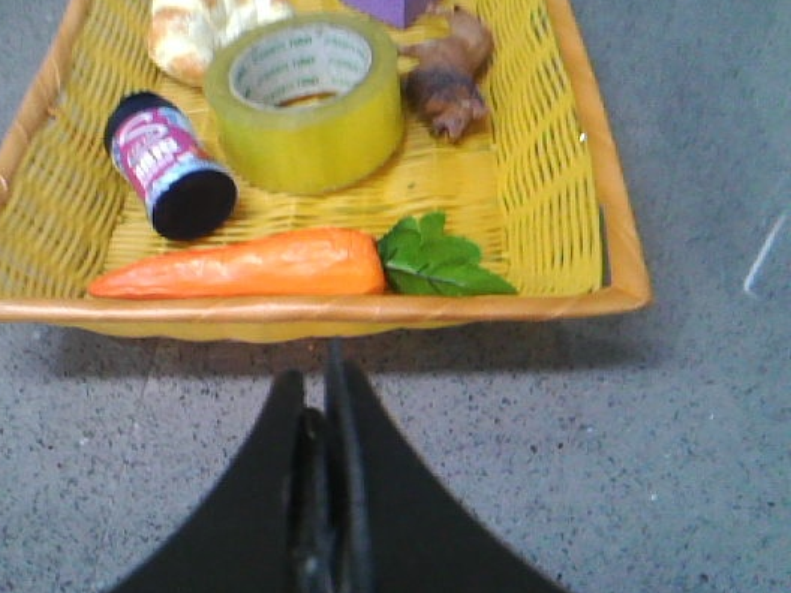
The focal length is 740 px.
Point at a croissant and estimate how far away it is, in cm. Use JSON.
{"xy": [202, 8], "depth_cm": 47.1}
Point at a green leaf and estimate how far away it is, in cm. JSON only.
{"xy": [426, 261], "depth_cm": 33.1}
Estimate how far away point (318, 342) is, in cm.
35.6
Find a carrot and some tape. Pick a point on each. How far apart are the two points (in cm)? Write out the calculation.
Carrot: at (316, 261), depth ≈ 33.3 cm
Tape: at (303, 93), depth ≈ 47.1 cm
Difference in the image plane ≈ 10.0 cm
Depth difference = 47.1 − 33.3 = 13.8 cm
Straight-line distance = √(difference in the image plane² + depth difference²) = √(10.0² + 13.8²) = 17.0 cm
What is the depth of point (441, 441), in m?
0.318
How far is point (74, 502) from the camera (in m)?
0.310
